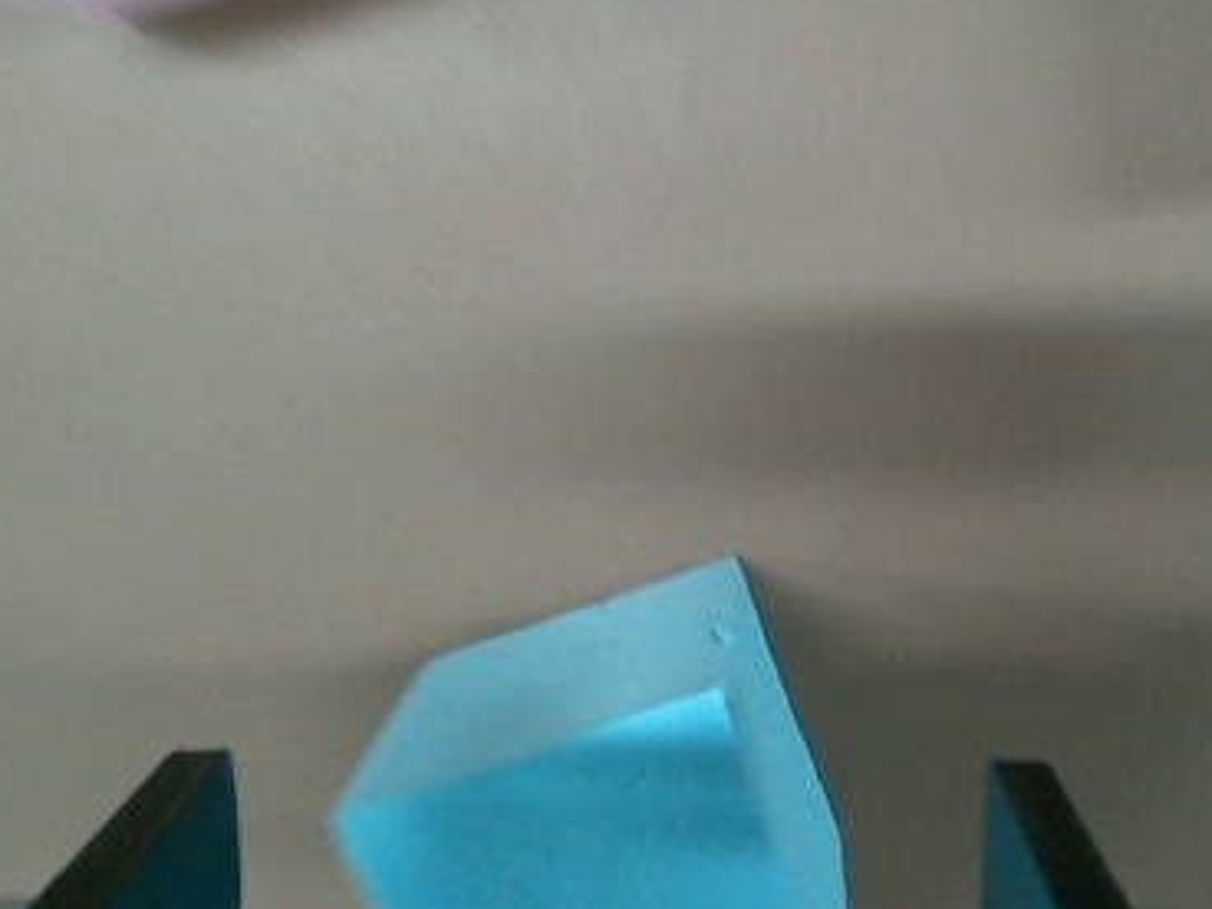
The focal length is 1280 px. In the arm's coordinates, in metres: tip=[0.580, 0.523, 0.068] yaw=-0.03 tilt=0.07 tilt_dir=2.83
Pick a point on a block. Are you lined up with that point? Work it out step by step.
Block: at (584, 828)
Where the gripper would land: (640, 724)
Gap right in the image ≈ -0.009 m
Gap up in the image ≈ -0.016 m
Image right, in the arm's axes = (cos(yaw), sin(yaw)) = (cos(-0.03), sin(-0.03)) = (1.000, -0.030)
Image up, in the arm's axes = (-sin(yaw), cos(yaw)) = (0.030, 1.000)
Move = gap right · image right + gap up · image up = -0.009 · (1.000, -0.030) + (-0.016) · (0.030, 1.000) = (-0.009, -0.016) m
Target = tip + move = (0.580, 0.523) + (-0.009, -0.016) = (0.571, 0.507) m
Distance to move = √((-0.009)² + (-0.016)²) = 0.018 m
Lined up (within 0.02 m)? 0.018 < 0.02, so yes
